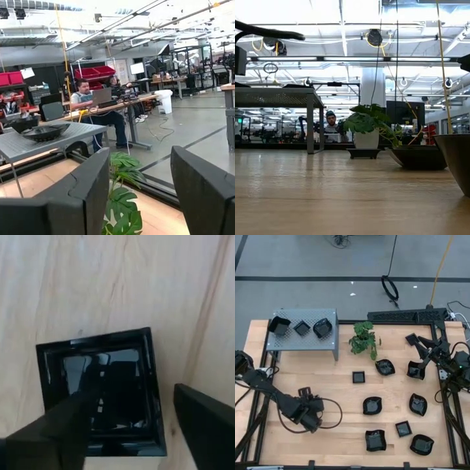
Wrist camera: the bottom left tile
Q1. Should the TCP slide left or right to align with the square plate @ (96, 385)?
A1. left

